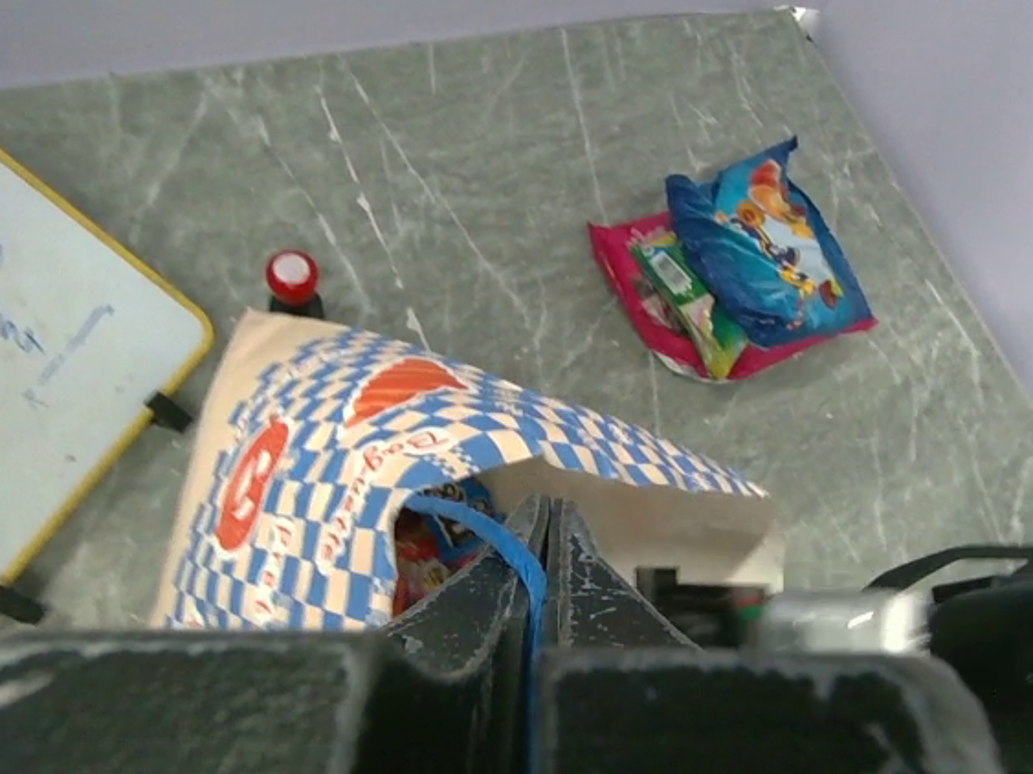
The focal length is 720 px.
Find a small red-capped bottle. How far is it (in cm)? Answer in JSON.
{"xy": [294, 276], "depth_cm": 50.0}
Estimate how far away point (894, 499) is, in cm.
68.3
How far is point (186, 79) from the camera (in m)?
0.609
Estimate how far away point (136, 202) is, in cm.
56.0
